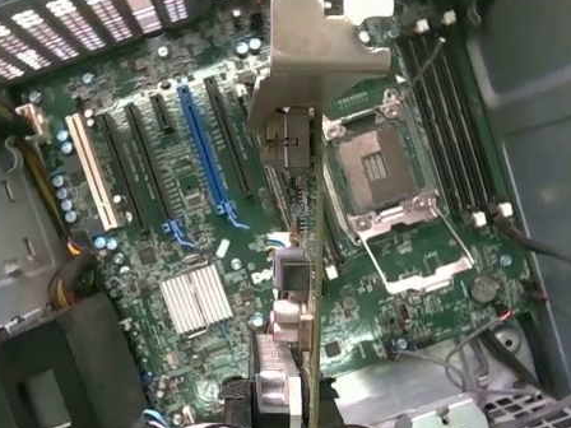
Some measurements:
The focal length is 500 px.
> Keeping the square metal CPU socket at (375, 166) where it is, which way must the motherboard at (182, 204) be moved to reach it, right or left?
right
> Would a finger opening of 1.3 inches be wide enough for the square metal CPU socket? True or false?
false
